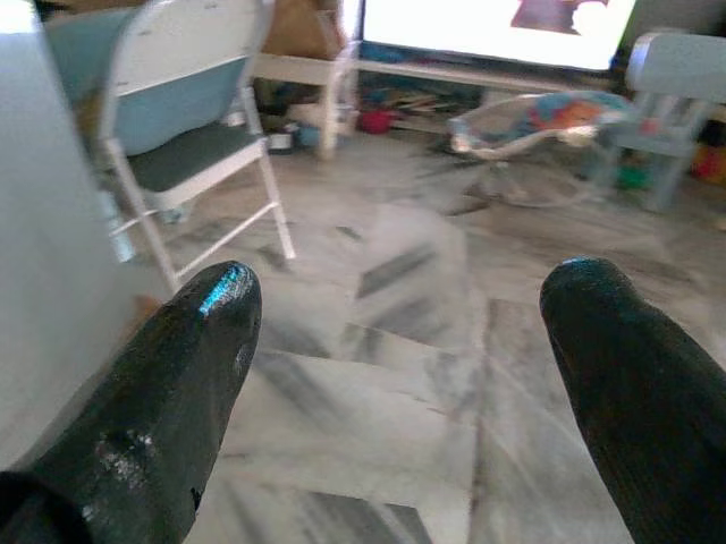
viewer distance to the point at column 528, row 448: 93.5cm
line length the point at column 528, row 448 to the point at column 355, row 316: 49.8cm
the point at column 289, row 376-to-point at column 355, row 316 depth gap: 16.4cm
the point at column 258, row 508 range from camera: 80.9cm
